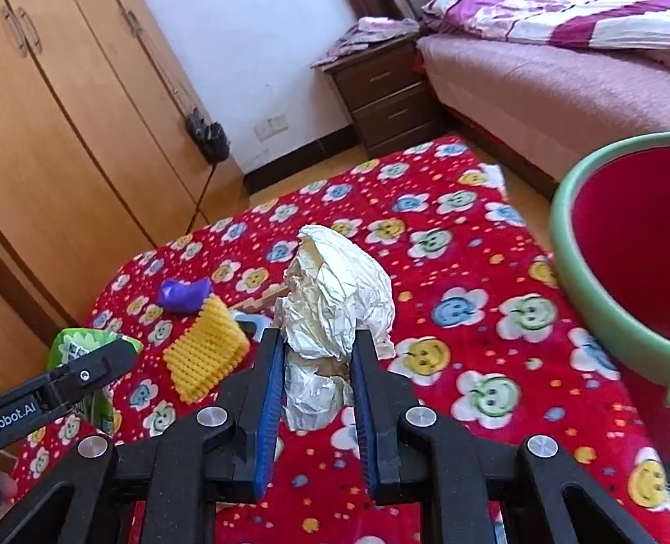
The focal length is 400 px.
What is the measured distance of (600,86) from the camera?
2.084 feet

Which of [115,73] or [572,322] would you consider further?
[115,73]

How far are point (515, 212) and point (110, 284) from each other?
1.921 ft

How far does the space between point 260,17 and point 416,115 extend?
92.5cm

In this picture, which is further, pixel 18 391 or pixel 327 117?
pixel 327 117

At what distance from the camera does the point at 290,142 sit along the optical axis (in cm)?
203.7

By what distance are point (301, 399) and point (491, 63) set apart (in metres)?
1.222

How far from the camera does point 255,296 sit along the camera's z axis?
1.279 feet

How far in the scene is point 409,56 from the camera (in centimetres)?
154.5

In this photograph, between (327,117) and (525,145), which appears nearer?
(525,145)

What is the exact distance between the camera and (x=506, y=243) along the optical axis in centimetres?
28.2

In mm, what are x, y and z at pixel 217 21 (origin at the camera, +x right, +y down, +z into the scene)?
(-580, -1239, 1628)

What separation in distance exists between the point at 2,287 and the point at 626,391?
809mm

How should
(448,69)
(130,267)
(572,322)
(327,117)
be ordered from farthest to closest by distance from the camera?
(327,117), (448,69), (130,267), (572,322)

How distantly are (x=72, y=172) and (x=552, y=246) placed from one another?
0.891 m

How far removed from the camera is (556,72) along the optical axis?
0.770 metres

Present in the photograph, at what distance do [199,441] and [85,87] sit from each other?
3.739ft

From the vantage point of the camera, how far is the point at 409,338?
0.262 meters

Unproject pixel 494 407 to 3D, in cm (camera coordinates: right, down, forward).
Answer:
(8.8, 7.6, 19.8)

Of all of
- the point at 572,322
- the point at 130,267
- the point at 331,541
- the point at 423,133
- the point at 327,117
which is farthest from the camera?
the point at 327,117

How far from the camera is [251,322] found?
32.8cm

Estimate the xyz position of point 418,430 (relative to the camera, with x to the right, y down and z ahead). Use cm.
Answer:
(1.7, 3.2, 7.4)

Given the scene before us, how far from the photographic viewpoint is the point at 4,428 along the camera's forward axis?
0.340ft
